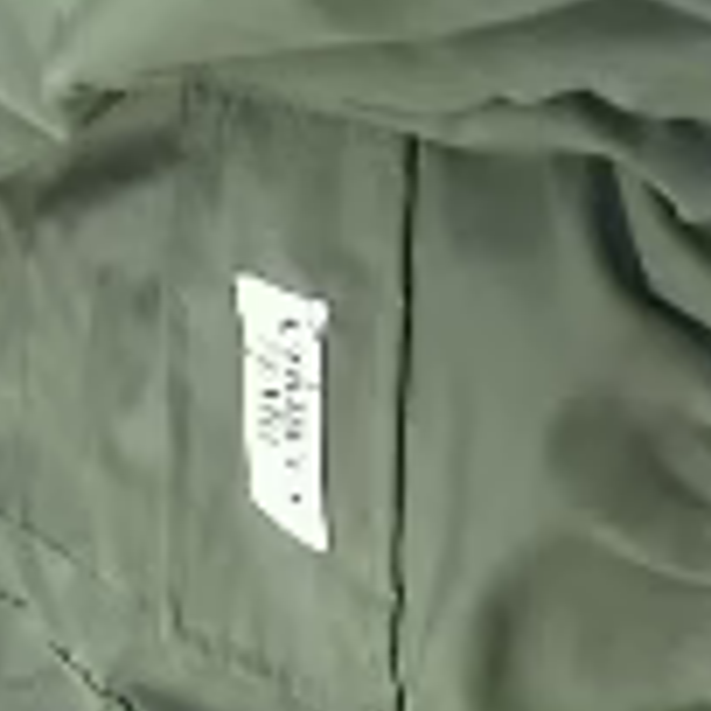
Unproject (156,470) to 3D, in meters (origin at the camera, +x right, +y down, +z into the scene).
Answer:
(-0.048, 0.028, 0.389)

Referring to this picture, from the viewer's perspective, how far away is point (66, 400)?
0.41 metres

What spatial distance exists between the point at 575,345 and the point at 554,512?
3.1 centimetres

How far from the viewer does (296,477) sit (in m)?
0.35

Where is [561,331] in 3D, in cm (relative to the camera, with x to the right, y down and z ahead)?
(3.7, -0.4, 29.8)

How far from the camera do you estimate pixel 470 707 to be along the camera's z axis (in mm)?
315

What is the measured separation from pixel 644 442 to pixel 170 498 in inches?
5.35

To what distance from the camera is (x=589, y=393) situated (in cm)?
29.7

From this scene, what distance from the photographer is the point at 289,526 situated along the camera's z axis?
355mm

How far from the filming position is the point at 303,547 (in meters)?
0.35

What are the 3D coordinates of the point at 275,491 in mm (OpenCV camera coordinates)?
(-18, 30, 358)

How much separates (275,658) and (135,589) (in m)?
0.05

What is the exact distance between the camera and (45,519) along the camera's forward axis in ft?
1.39

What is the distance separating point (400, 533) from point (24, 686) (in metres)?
0.16

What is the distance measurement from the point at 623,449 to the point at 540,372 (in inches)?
0.86

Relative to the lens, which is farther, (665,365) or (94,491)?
(94,491)

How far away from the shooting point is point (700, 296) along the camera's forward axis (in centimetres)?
27.9

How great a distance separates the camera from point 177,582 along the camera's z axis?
384mm

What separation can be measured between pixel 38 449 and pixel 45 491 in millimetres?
12
